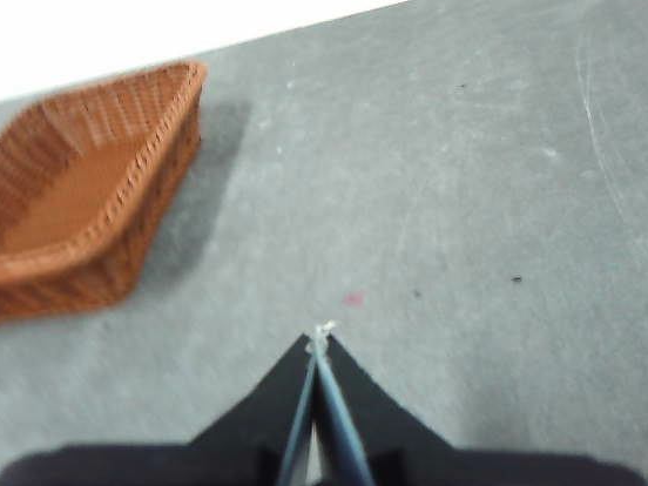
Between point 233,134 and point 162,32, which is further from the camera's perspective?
point 162,32

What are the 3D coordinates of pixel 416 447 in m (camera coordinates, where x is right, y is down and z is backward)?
(0.014, 0.030, -0.079)

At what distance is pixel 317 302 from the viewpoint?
11.97 inches

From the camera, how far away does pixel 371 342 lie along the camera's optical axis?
0.273 metres

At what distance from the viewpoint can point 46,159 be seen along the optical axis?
1.648ft

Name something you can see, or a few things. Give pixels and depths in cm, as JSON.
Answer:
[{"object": "brown wicker basket", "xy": [8, 285], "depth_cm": 30.4}]

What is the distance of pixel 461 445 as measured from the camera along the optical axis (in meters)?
0.220

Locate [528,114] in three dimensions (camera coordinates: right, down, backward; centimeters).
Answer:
(15.4, -9.7, -39.9)

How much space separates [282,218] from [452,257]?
12.8 cm

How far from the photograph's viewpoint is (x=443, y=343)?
261mm

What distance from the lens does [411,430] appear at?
0.278 feet

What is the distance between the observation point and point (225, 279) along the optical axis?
339 mm

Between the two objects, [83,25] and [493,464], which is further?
[83,25]

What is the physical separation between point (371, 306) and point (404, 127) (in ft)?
0.646

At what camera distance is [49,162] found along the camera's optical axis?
0.504m

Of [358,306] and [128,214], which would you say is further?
[128,214]

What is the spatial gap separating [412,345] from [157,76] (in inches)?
14.45

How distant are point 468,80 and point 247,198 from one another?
225 mm
